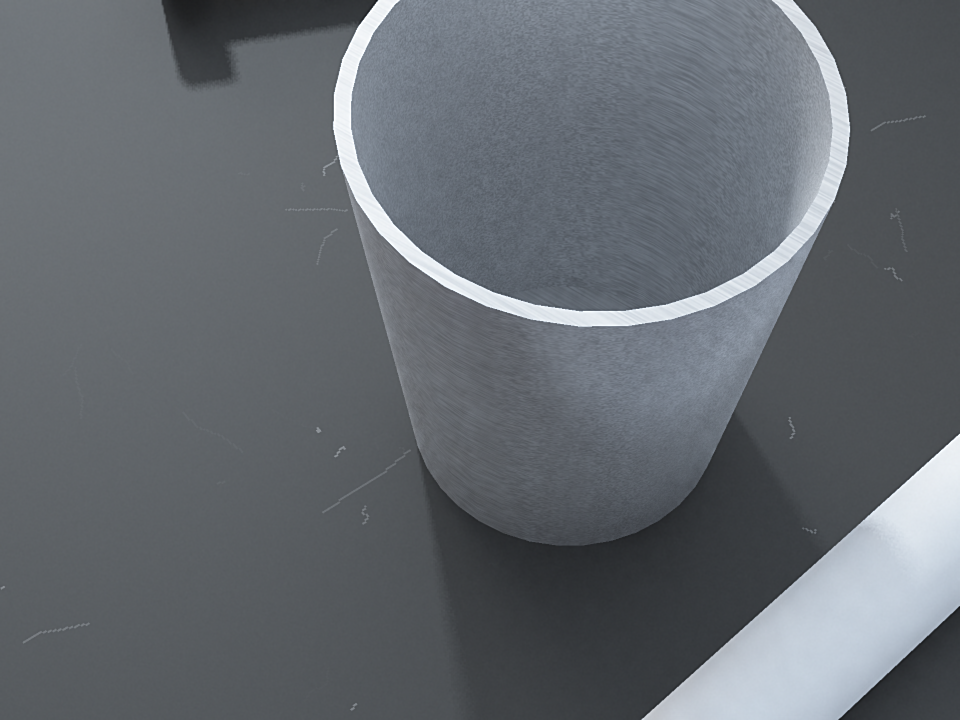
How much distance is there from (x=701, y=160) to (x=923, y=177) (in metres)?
0.08

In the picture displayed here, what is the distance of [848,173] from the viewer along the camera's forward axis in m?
0.58

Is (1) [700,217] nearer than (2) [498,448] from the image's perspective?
No

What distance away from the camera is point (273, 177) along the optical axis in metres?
0.57

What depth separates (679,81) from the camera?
501mm

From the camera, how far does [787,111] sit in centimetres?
47.9

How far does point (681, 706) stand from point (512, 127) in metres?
0.12

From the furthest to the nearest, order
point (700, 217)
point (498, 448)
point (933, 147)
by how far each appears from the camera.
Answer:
1. point (933, 147)
2. point (700, 217)
3. point (498, 448)

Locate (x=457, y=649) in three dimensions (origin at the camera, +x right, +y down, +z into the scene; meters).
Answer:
(-0.004, 0.057, 0.511)

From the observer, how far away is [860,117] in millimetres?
584

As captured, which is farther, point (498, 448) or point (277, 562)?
point (277, 562)

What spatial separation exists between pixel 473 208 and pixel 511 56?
0.04m

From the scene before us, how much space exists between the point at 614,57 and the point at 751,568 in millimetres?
105

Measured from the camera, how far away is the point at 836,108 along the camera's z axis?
0.46 metres

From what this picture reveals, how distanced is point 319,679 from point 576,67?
0.13 metres

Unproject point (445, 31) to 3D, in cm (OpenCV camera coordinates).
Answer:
(-0.6, -6.1, 48.6)

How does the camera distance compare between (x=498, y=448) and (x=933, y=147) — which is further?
(x=933, y=147)

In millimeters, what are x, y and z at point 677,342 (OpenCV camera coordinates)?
(34, -3, 444)

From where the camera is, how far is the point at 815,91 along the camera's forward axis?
0.47 metres

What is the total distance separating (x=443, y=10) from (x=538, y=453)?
8.4 cm

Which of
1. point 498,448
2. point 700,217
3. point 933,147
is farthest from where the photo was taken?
point 933,147

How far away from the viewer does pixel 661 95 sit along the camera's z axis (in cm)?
50.6

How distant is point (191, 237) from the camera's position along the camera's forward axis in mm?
563
